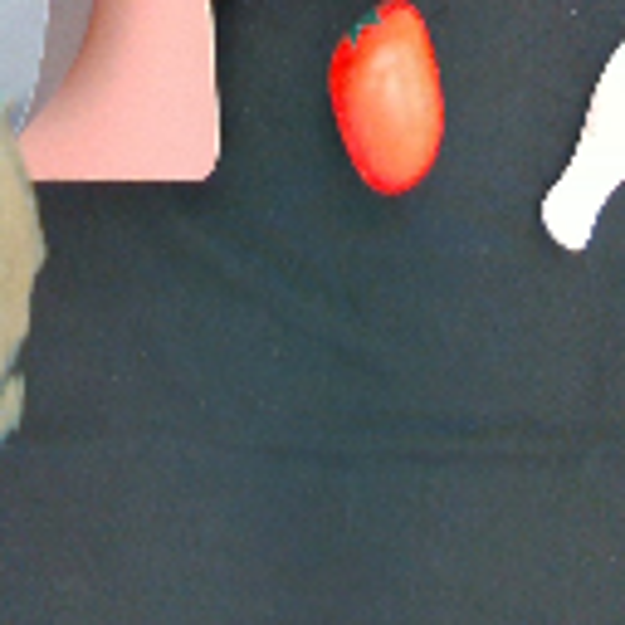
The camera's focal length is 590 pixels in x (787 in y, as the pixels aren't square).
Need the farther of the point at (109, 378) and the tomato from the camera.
The point at (109, 378).
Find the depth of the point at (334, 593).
40 cm.
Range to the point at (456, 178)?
34 cm.
